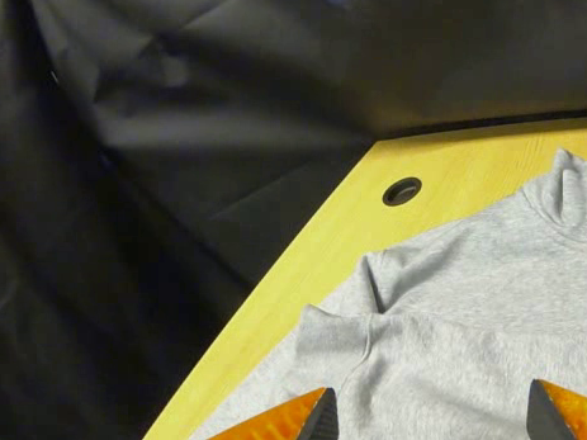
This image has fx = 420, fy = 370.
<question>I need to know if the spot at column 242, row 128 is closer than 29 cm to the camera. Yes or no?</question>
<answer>No.</answer>
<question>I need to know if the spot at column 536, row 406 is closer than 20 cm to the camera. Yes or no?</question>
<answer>Yes.</answer>
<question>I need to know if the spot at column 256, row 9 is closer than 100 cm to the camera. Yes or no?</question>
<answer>Yes.</answer>
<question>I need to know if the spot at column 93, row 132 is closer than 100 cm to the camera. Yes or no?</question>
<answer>Yes.</answer>
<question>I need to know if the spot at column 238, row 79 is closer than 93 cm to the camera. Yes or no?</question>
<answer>Yes.</answer>
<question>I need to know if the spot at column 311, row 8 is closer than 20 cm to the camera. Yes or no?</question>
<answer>No.</answer>
